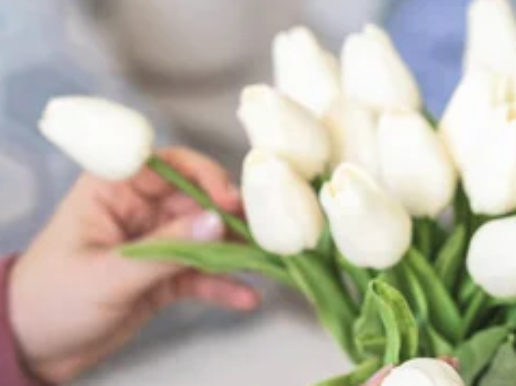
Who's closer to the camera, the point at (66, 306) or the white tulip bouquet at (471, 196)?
the white tulip bouquet at (471, 196)

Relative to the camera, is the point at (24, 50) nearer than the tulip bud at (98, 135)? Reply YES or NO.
NO

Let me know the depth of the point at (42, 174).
164.4 centimetres

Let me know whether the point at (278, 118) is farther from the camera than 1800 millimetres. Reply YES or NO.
NO

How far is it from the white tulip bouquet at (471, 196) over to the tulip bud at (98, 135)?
16.1 centimetres

